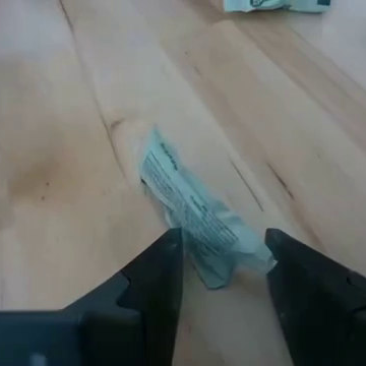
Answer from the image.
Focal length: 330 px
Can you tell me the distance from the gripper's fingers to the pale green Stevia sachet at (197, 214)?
1.6 cm
